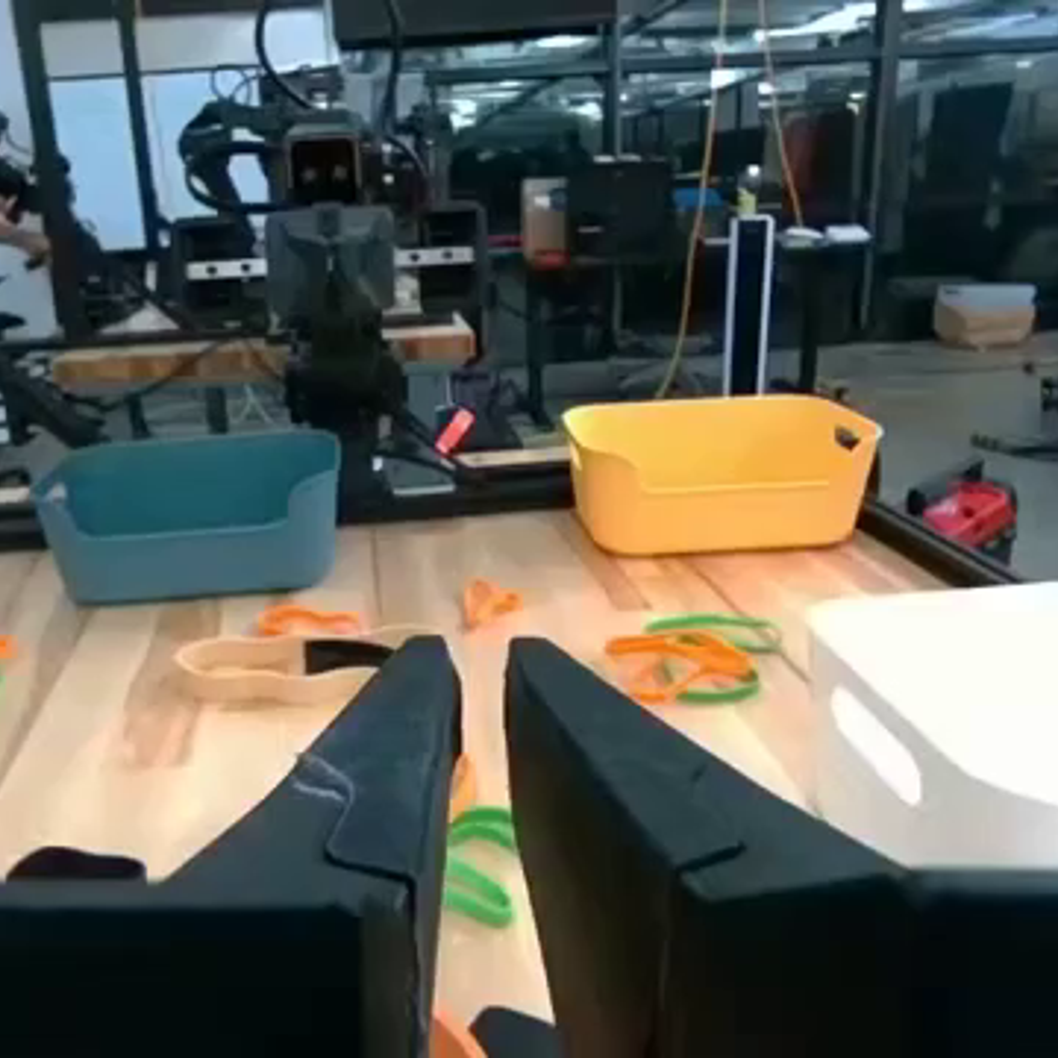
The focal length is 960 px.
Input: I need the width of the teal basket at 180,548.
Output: 19 centimetres
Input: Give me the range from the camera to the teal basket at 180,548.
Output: 62 centimetres
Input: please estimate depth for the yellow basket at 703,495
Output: 63 centimetres
